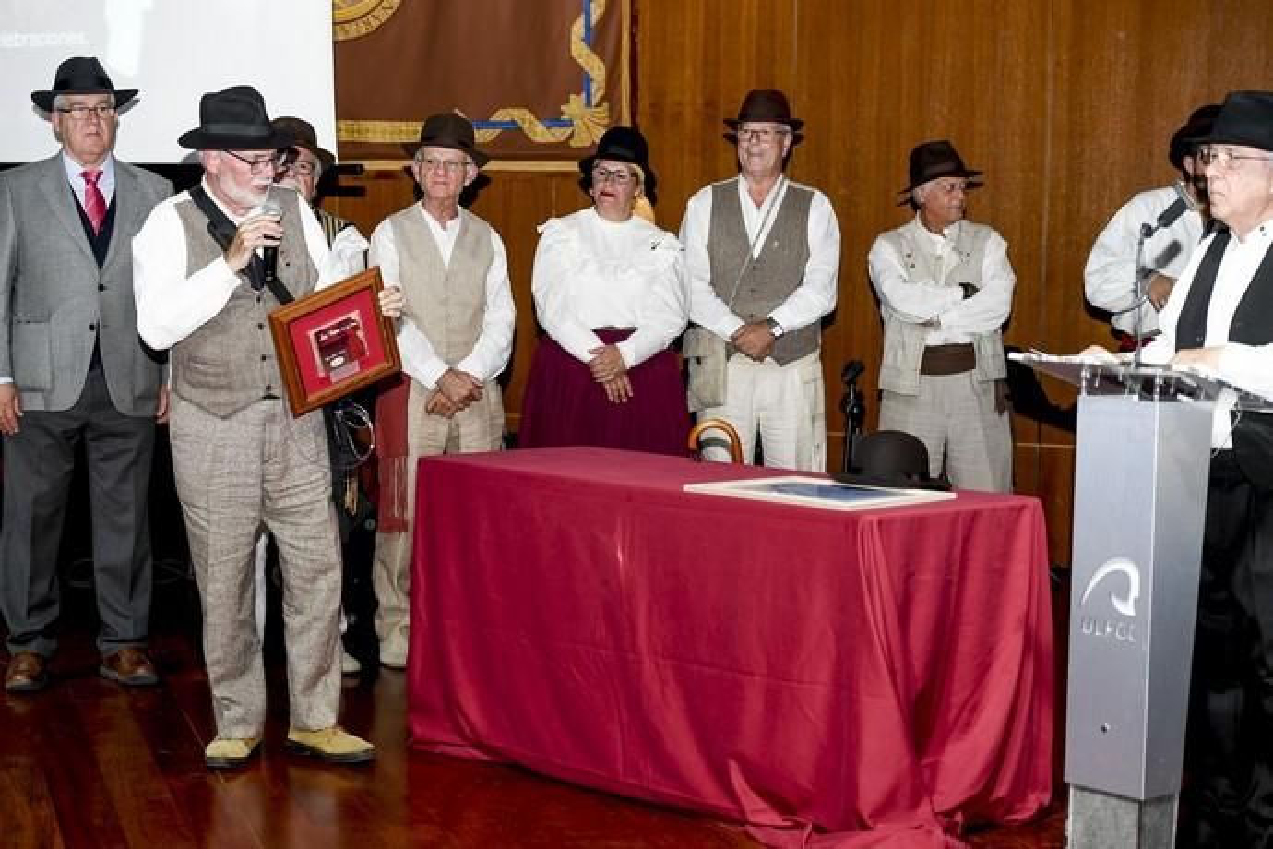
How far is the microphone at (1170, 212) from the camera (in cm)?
326.4
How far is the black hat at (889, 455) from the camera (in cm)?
401.6
